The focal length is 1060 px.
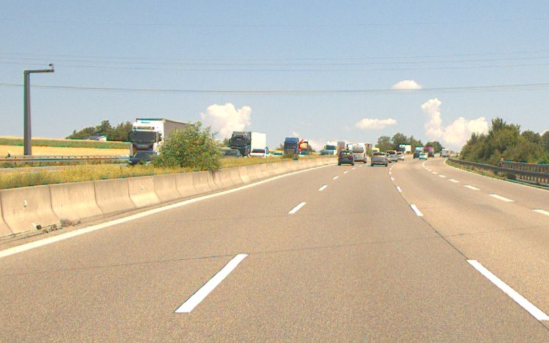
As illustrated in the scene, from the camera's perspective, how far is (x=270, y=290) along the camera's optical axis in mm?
12245

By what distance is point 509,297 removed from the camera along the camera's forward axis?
1168 centimetres

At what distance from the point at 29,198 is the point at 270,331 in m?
11.9

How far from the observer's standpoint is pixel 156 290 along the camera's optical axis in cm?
1222

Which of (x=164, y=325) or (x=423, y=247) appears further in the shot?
(x=423, y=247)

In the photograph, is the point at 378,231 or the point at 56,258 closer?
the point at 56,258

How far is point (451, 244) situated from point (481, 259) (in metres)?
2.75

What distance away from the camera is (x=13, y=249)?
16994mm

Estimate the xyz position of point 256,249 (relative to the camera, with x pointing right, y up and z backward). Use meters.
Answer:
(-0.28, -1.22, -17.49)

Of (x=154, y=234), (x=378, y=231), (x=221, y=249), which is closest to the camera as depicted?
(x=221, y=249)

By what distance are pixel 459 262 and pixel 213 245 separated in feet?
15.0

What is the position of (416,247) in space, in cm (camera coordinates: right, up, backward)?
(244, -125, -1808)

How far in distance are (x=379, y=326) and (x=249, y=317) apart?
1.30m

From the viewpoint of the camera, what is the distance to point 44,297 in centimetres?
1153

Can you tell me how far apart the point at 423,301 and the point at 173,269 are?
423 cm

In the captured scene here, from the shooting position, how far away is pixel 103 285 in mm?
12472

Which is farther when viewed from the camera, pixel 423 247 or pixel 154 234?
pixel 154 234

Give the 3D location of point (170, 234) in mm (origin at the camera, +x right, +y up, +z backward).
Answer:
(-1985, -1141, -20582)

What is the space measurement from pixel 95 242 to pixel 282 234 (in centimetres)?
422

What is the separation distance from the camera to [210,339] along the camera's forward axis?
883cm

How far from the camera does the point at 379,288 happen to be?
40.7 ft

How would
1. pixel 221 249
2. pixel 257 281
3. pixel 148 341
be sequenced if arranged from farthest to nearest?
pixel 221 249, pixel 257 281, pixel 148 341

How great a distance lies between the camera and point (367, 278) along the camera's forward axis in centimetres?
1347
